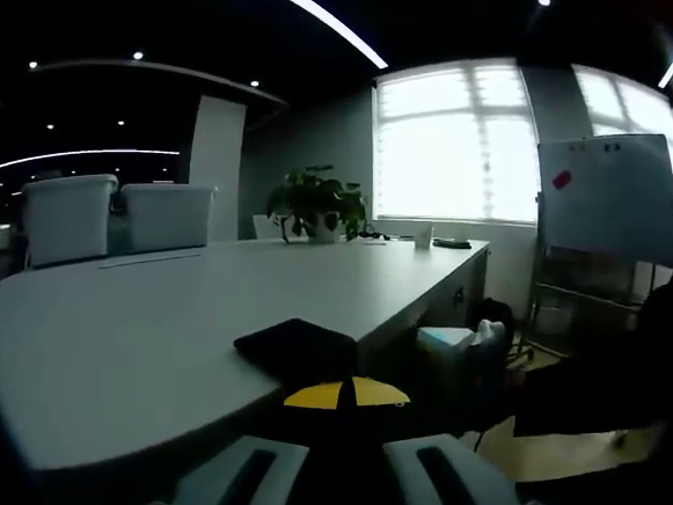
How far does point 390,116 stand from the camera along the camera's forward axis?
2.543 meters

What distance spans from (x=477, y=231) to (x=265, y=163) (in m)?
3.514

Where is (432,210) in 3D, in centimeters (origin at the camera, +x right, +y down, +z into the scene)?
(98.6, -44.0, 233.8)

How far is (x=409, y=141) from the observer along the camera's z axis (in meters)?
2.433

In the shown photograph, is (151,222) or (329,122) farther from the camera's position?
(329,122)

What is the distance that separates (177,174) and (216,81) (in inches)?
60.69

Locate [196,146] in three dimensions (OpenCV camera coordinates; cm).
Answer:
(-198.8, -149.2, 276.8)

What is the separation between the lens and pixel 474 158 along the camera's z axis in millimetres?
1977

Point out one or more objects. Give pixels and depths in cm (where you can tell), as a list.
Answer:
- desktop [143,327]
- whiteboard [608,194]
- potted plant [316,207]: 95.2 cm

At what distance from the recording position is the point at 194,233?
2.756ft

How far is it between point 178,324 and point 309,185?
88.0cm

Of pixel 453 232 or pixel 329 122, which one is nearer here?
pixel 453 232

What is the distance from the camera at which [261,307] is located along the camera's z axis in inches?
8.29

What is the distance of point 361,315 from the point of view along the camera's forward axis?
189mm

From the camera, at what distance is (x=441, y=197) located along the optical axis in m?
2.259

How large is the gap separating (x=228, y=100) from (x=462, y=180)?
137.80 inches

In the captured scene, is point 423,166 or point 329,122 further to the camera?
point 329,122

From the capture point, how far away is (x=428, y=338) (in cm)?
17.2
